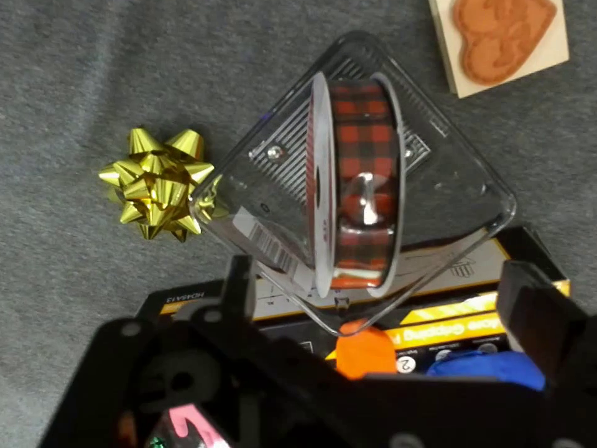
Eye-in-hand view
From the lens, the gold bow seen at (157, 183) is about 24.2 centimetres away.
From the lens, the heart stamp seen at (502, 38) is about 20.4 centimetres away.
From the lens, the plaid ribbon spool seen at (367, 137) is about 15.7 centimetres away.
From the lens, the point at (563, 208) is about 26.9 centimetres away.
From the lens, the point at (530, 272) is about 14.6 centimetres away.
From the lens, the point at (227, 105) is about 24.5 centimetres away.
